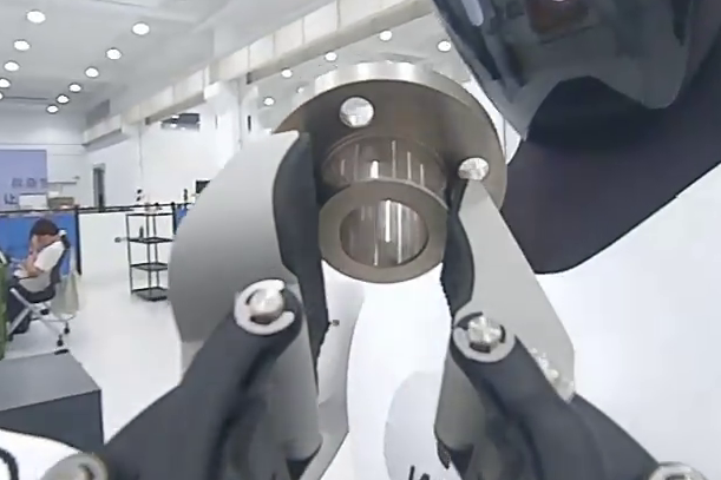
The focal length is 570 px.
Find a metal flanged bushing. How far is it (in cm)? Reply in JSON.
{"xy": [397, 133], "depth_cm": 12.9}
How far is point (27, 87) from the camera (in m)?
7.599
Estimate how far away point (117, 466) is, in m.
0.075
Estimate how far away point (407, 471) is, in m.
0.253
